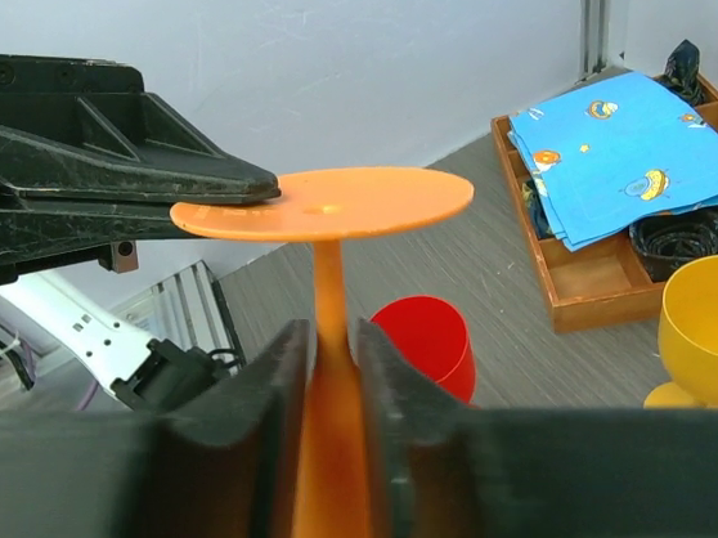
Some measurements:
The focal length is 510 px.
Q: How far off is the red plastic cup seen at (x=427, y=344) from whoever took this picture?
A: 417 millimetres
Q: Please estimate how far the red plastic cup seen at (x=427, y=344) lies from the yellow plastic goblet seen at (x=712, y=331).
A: 204 millimetres
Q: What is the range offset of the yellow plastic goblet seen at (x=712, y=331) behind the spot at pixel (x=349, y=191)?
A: 224 millimetres
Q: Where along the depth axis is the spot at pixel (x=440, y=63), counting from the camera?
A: 752 millimetres
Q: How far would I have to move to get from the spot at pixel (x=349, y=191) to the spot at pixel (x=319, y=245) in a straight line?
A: 33 millimetres
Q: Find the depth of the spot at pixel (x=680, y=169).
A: 514 millimetres
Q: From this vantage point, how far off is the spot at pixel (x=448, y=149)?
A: 842 millimetres
